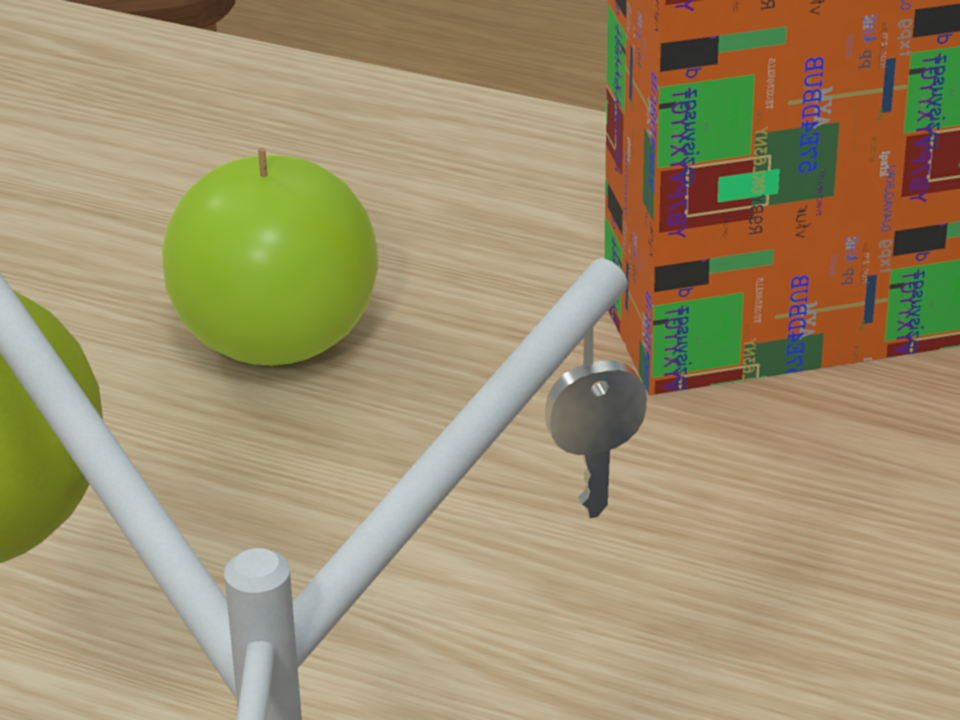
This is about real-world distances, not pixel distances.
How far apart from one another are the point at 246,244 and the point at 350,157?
0.16m

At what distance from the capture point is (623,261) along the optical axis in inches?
35.23

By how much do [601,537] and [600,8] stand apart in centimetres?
176.6

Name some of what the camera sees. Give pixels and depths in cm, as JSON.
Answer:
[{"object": "key", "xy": [595, 420], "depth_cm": 57.3}]

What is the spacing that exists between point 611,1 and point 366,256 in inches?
4.72

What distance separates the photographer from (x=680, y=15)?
0.80 metres

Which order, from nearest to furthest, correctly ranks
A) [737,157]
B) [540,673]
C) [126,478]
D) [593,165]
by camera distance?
[126,478], [540,673], [737,157], [593,165]

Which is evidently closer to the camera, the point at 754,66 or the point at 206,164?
the point at 754,66

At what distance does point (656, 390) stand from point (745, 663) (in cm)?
13.6

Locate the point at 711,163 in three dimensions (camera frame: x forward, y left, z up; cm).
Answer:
(83.8, -7.5, 6.3)

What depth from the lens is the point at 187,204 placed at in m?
0.88

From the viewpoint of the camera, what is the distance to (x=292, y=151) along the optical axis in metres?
1.02

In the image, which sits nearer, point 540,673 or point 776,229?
point 540,673

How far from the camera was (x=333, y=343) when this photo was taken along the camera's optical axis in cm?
89.3

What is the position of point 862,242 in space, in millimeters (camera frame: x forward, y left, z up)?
(871, -128, 39)

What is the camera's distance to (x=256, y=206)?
0.87 metres

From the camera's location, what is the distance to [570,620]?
2.615 feet

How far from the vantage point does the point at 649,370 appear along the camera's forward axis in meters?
0.88
